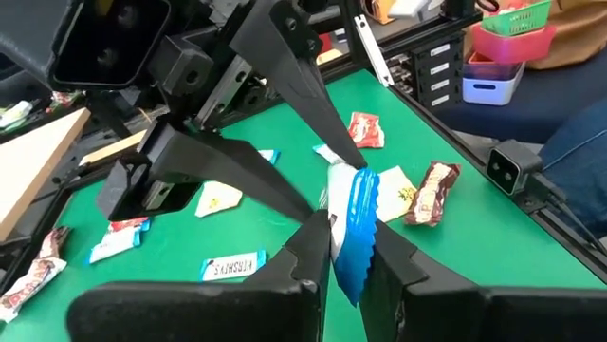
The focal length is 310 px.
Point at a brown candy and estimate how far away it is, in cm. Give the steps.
Pixel: (424, 213)
Edges: (419, 187), (444, 199)
Apparent span = sqrt((444 - 419)**2 + (199 - 187)**2) = 28 px
Real span ~ 3.0 cm
Distance from the camera = focal length * real span / apparent span = 310 * 3.0 / 28 = 33.2 cm
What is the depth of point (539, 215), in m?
0.316
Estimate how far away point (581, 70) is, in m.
0.847
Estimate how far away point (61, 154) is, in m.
0.895
